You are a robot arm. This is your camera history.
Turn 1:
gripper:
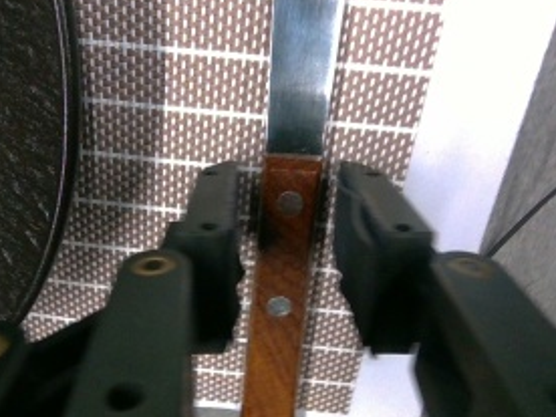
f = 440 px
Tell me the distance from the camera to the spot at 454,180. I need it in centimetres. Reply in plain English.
The camera is 10.6 centimeters from the spot at 454,180.
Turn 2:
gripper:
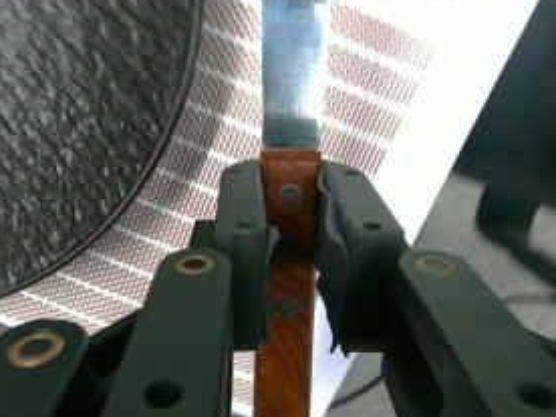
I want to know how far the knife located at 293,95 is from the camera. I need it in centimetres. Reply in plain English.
The depth is 9.3 centimeters.
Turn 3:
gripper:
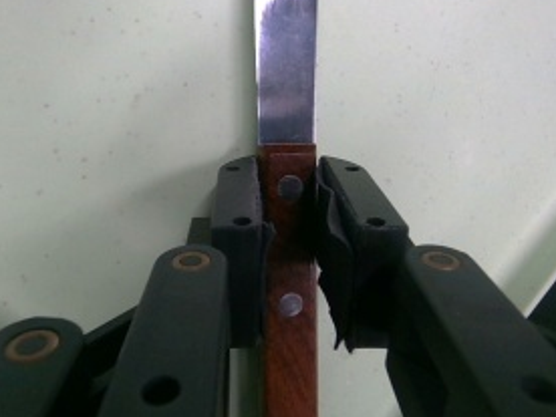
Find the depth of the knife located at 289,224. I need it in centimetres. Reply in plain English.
Close to 9.7 centimeters.
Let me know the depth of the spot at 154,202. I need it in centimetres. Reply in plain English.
Its depth is about 9.7 centimeters.
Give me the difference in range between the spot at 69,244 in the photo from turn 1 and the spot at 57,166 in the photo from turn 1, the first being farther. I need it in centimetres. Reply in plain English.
by 3.1 centimeters
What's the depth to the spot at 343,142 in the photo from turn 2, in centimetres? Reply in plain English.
Estimated at 15.4 centimeters.
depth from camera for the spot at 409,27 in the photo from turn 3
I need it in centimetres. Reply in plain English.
12.0 centimeters, roughly.
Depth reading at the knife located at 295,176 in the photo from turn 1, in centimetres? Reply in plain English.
9.5 centimeters.
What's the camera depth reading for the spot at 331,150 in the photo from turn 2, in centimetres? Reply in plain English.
About 15.4 centimeters from the camera.
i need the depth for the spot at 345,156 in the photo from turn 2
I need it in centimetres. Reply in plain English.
I'd estimate 15.5 centimeters.
